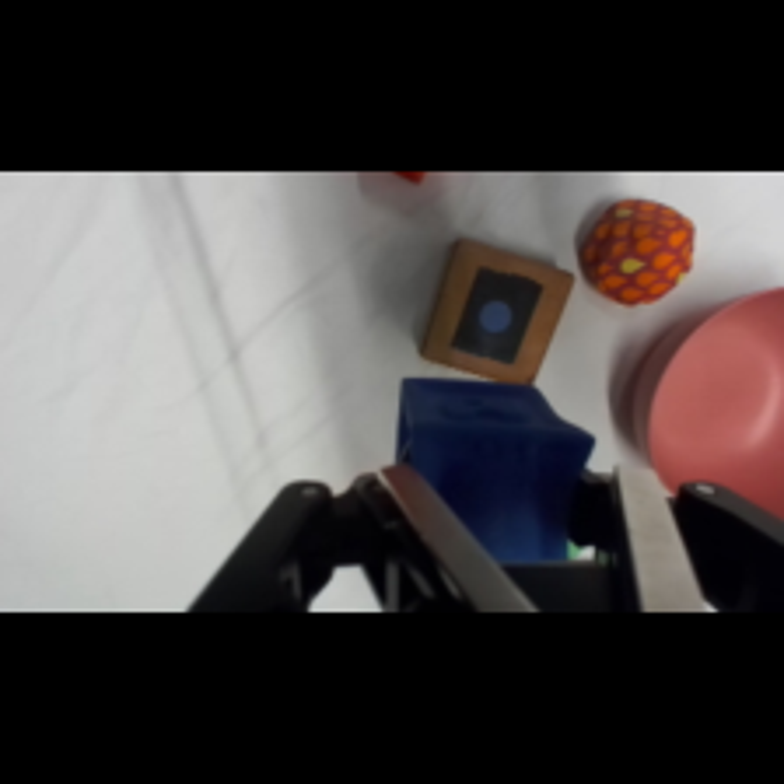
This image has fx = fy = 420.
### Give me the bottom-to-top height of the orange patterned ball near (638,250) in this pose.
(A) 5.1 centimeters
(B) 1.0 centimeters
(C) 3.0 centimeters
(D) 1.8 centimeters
A

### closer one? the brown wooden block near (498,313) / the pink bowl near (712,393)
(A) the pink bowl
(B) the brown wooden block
B

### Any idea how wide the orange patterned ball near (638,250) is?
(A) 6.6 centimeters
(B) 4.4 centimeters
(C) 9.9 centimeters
A

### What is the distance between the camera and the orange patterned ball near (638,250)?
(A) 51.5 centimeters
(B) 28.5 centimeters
B

